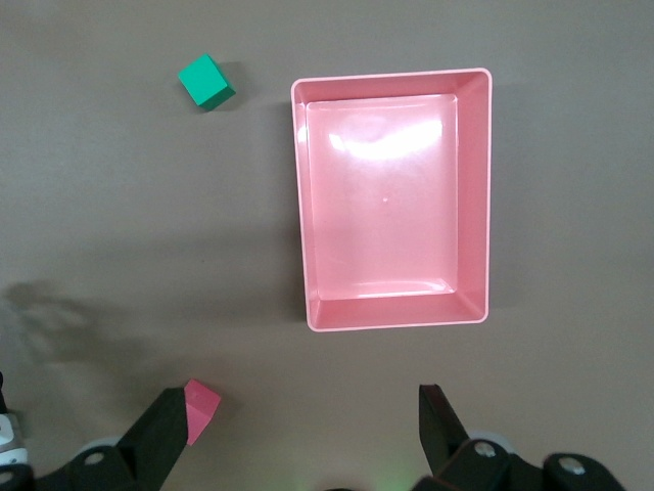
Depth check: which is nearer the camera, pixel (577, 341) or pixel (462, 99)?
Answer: Pixel (462, 99).
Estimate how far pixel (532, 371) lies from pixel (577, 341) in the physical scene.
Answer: About 86 mm.
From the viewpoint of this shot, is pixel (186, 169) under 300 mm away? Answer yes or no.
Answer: No.
